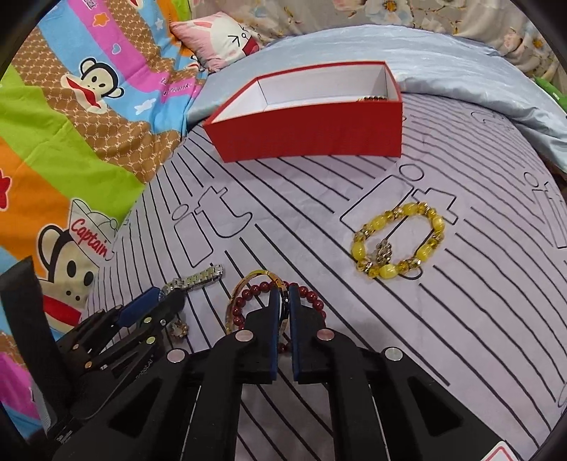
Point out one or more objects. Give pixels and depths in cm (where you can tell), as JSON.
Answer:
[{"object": "red box", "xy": [308, 134], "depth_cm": 21.2}, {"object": "thin gold bangle", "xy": [253, 278]}, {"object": "dark red bead bracelet", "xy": [312, 296]}, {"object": "pale blue quilt", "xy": [460, 71]}, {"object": "yellow bead bracelet", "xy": [396, 241]}, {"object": "pink pillow", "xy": [220, 38]}]

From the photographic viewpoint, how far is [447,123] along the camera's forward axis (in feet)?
0.68

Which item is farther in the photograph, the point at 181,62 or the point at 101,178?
the point at 181,62

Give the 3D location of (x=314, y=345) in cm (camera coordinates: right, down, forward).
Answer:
(1.1, 4.0, 7.5)

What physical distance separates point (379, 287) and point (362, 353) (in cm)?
8.3

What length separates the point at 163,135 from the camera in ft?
1.37

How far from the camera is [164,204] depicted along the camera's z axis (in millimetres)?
279

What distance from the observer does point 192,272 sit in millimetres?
198

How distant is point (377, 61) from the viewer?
23.5 centimetres

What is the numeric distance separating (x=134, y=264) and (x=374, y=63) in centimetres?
45.1

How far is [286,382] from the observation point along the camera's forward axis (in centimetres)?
12.4

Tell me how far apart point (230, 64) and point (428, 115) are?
0.85 m

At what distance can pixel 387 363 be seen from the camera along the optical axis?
0.06 m

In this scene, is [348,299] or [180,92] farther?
[180,92]

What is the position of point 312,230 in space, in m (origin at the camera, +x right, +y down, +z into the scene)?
(0.023, -0.007, 0.182)

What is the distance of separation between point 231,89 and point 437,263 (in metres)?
0.51

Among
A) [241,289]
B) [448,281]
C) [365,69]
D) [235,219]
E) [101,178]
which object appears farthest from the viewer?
[101,178]

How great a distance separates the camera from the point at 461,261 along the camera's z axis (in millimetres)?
126
